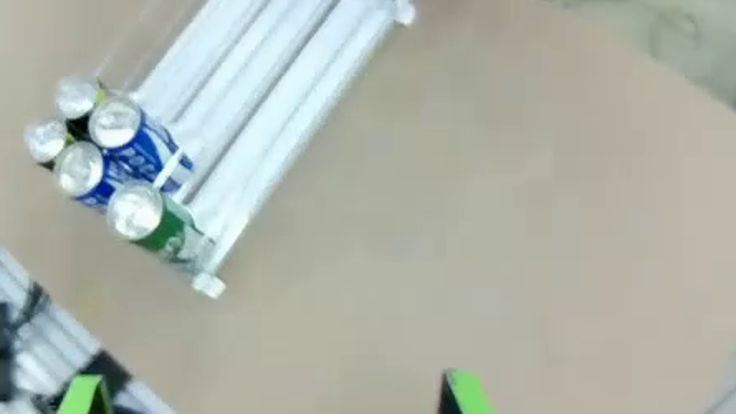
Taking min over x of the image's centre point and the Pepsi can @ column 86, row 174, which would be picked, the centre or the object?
the object
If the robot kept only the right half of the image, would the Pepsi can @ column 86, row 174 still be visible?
no
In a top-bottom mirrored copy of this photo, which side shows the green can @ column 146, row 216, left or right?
left
